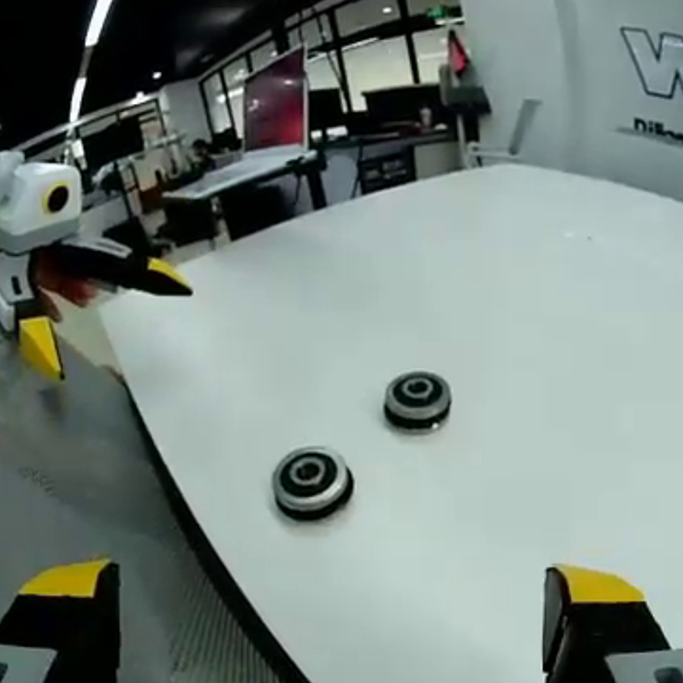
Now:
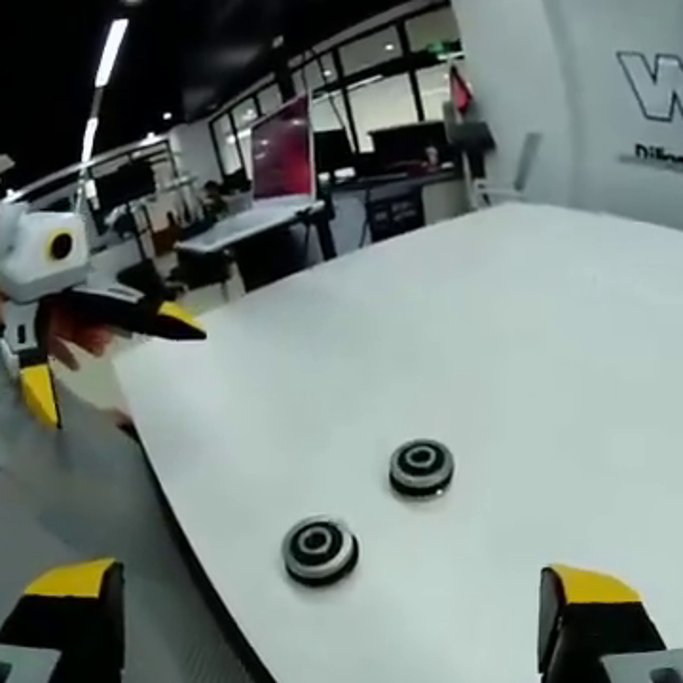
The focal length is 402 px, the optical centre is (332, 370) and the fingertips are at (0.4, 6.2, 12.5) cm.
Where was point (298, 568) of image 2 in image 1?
[289, 500]
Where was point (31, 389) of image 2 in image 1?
[33, 340]
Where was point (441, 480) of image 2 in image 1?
[437, 413]
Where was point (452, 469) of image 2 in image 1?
[449, 402]
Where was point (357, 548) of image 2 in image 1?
[352, 480]
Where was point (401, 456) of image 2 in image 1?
[397, 387]
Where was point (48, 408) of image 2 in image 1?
[50, 357]
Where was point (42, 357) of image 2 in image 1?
[40, 309]
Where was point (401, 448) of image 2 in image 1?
[397, 379]
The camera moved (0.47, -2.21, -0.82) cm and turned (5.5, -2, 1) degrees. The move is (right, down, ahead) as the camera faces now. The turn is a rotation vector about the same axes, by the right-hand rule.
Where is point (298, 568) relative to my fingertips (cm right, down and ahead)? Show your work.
Same point in image 1: (289, 500)
Lens distortion: too large to triangulate
Depth by eye ≈ 20.5 cm
Right of the camera ≈ -1.9 cm
Down from the camera ≈ 11.1 cm
Offset = (right, down, depth) - fingertips = (-1.9, 11.1, 20.5) - (0.4, 6.2, 12.5) = (-2.3, 4.9, 8.0) cm
Would closing now pinch that exact spot? no
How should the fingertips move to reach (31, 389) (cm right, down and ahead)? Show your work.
Same point in image 1: (33, 340)
Lens distortion: too large to triangulate
Depth by eye ≈ 20.4 cm
Right of the camera ≈ -19.2 cm
Down from the camera ≈ 1.2 cm
Offset = (right, down, depth) - fingertips = (-19.2, 1.2, 20.4) - (0.4, 6.2, 12.5) = (-19.6, -5.0, 7.9) cm
Would closing now pinch that exact spot? no
